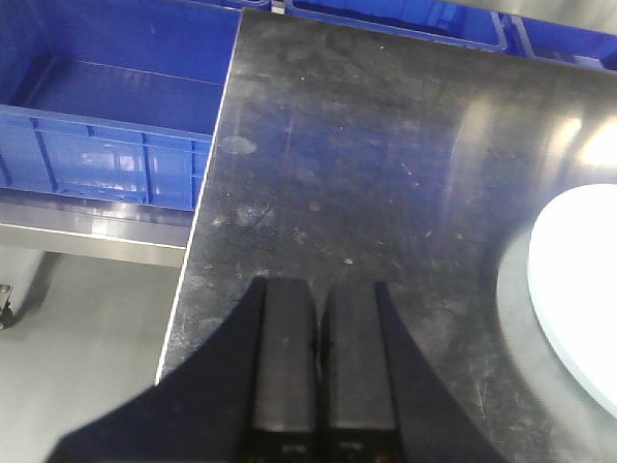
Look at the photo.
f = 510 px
> What is the depth value of pixel (60, 185)?
about 75.7 cm
> What's the depth to pixel (83, 252)?
about 77.4 cm
> Which of the two, pixel (358, 115) or pixel (137, 339), is further from the camera?
pixel (137, 339)
